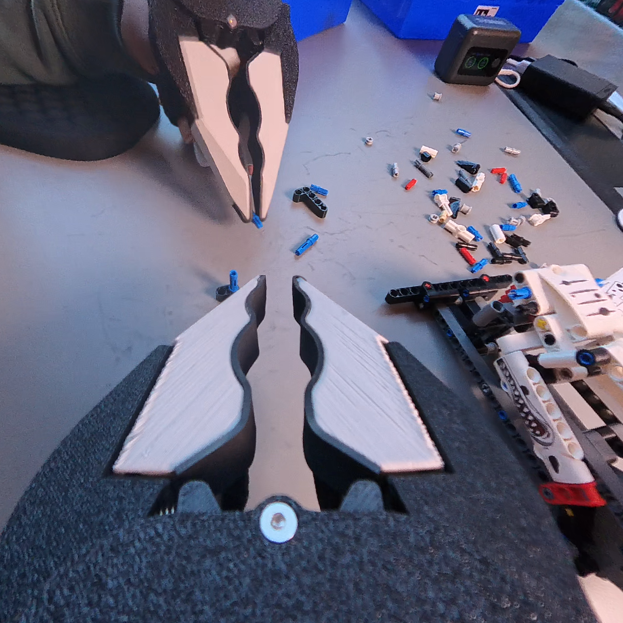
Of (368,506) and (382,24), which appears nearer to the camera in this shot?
(368,506)

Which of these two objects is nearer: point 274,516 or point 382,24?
point 274,516

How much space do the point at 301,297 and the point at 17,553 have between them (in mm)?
96

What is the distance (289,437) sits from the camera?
6.83 inches

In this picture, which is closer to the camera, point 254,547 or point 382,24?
point 254,547

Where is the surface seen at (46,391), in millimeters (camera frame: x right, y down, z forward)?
(-139, 42, 157)

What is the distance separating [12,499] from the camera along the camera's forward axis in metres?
0.132

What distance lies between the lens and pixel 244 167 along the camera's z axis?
8.27 inches

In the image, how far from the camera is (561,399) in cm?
16.9

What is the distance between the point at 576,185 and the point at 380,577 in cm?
44.9

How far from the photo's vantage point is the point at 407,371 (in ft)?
0.291

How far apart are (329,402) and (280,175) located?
25.4 cm

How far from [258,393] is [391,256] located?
15.0 cm

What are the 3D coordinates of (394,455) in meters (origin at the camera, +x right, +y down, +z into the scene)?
(0.016, 0.029, 0.068)

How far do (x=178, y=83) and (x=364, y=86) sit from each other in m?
0.300

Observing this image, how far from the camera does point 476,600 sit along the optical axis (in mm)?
46

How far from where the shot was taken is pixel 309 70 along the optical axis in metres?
0.400

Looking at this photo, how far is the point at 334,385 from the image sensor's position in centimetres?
8.3

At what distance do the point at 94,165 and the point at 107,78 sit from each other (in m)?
0.105

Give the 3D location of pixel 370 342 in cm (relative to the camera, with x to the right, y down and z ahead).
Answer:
(1.7, 0.9, 9.9)

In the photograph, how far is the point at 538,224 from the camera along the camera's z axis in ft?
1.035
